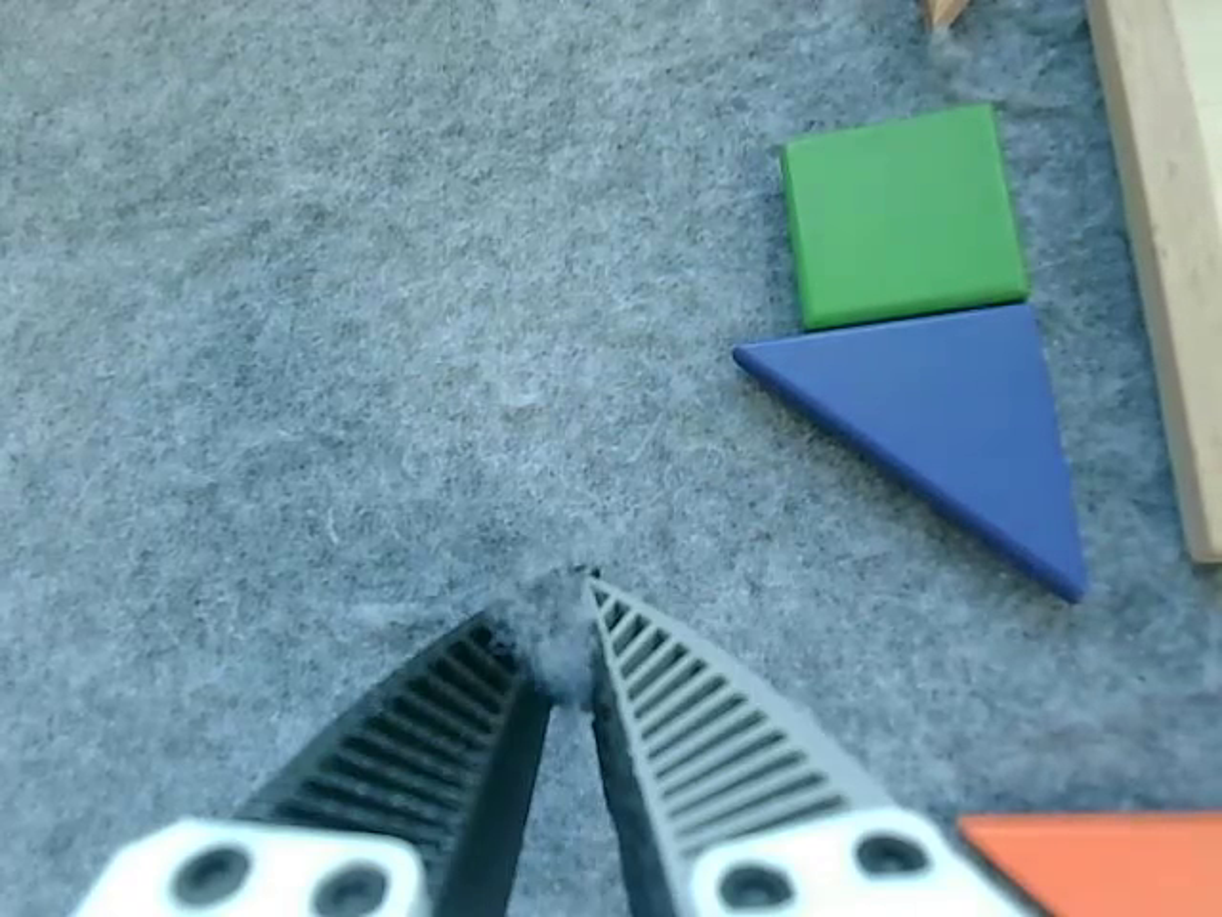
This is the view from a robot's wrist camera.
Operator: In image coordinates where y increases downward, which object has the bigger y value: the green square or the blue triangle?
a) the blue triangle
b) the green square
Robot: a
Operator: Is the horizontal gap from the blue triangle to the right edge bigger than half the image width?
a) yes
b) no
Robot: b
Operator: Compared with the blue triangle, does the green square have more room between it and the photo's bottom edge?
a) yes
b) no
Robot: a
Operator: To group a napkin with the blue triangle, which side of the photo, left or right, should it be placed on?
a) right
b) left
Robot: a
